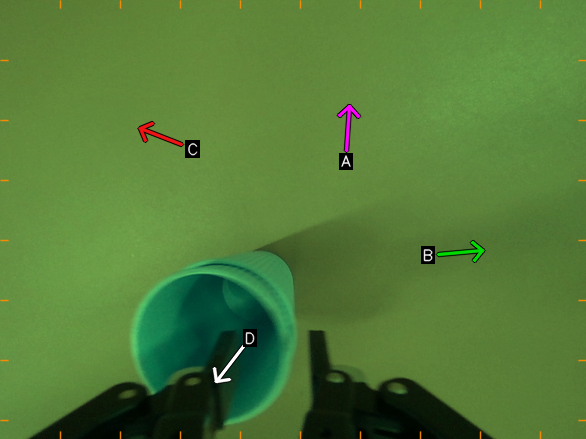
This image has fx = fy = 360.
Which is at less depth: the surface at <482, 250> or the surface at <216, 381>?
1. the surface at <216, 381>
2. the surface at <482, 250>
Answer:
1. the surface at <216, 381>
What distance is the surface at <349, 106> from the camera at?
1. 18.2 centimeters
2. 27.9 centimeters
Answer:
2. 27.9 centimeters
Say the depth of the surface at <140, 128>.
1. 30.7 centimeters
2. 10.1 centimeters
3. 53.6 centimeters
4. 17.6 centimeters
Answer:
1. 30.7 centimeters
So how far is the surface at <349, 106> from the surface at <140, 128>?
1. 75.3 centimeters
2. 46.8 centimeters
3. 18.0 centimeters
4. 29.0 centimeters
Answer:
3. 18.0 centimeters
